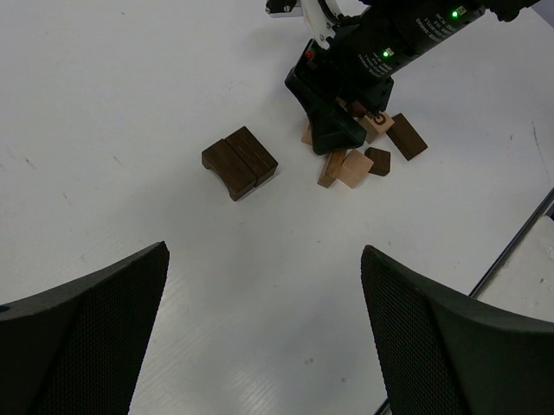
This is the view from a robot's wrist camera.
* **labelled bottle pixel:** not found
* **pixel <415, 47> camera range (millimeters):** 271
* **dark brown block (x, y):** <241, 161>
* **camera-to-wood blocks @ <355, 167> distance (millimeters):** 396
